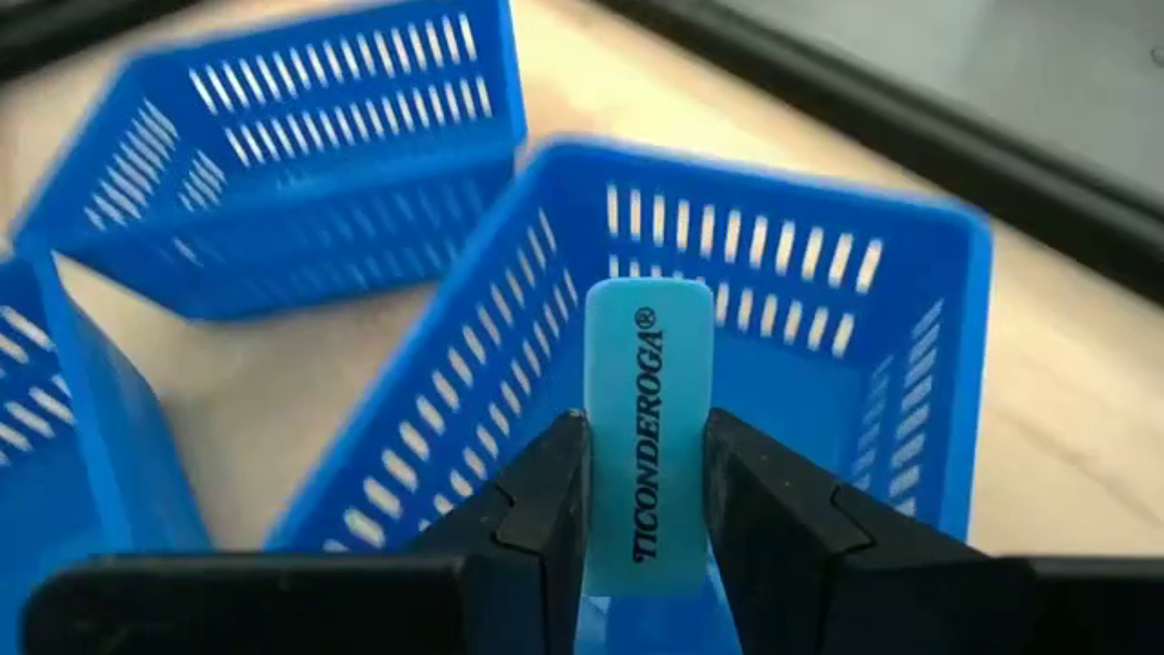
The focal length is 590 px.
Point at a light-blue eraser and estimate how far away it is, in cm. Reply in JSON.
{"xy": [648, 312], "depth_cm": 9.4}
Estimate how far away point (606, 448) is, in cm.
9.4
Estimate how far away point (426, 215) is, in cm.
18.4
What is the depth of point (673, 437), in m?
0.094
